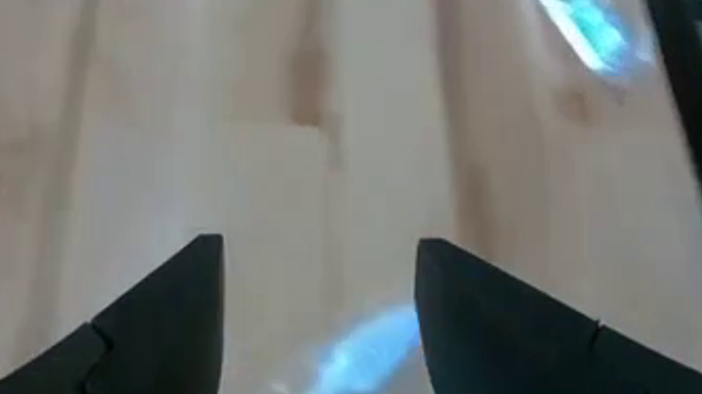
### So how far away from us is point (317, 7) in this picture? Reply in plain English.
It's roughly 253 mm from the lens.

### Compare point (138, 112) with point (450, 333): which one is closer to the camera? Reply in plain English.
Point (450, 333) sits closer.

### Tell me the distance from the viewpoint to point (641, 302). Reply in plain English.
I'd say 238 mm.

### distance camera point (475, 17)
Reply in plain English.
Around 271 mm.

